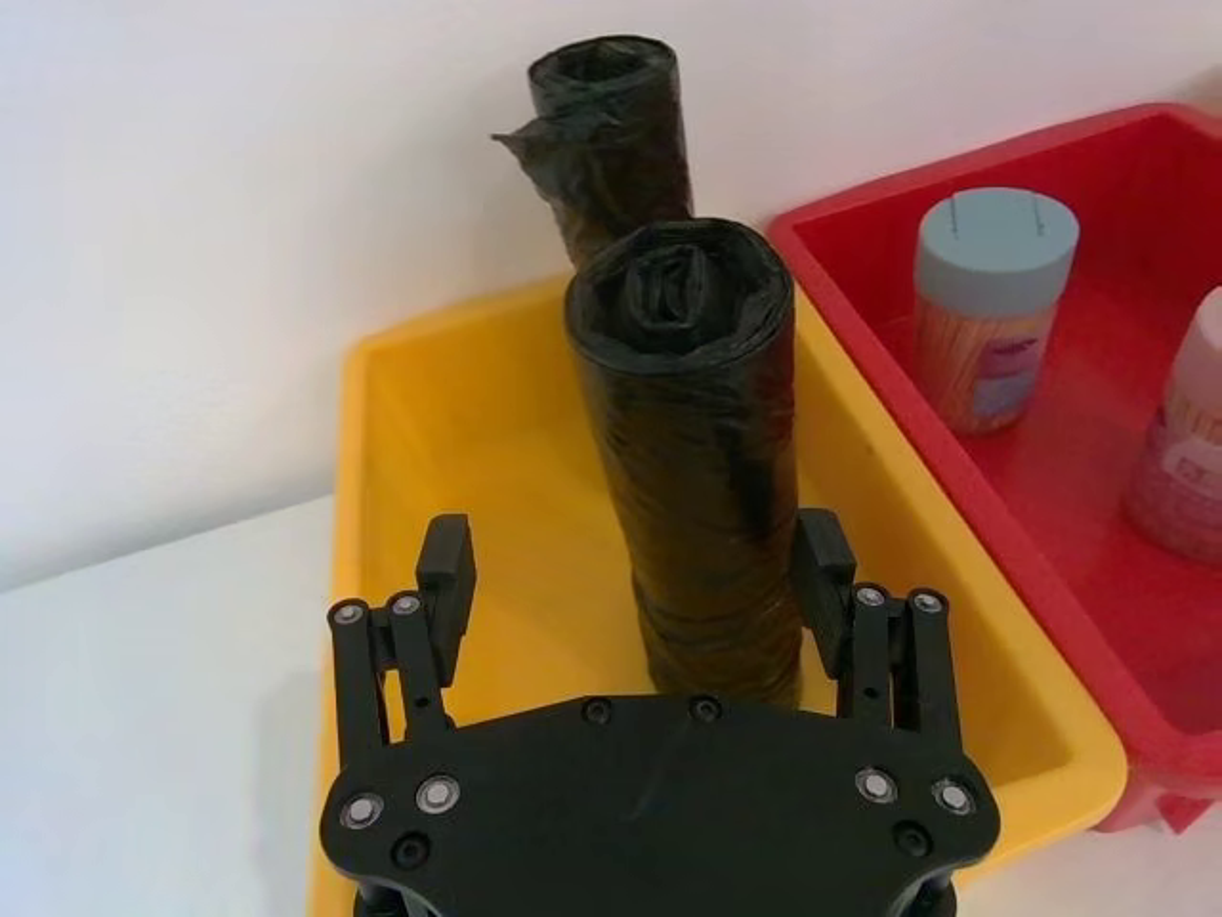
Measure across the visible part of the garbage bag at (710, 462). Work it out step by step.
True span ≈ 3.8 cm
Edge pixels: (604, 464), (793, 461)
Apparent span = √((793 − 604)² + (464 − 461)²) = 189 px
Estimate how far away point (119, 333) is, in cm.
29.9
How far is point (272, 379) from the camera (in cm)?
33.4
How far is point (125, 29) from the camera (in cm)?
22.9
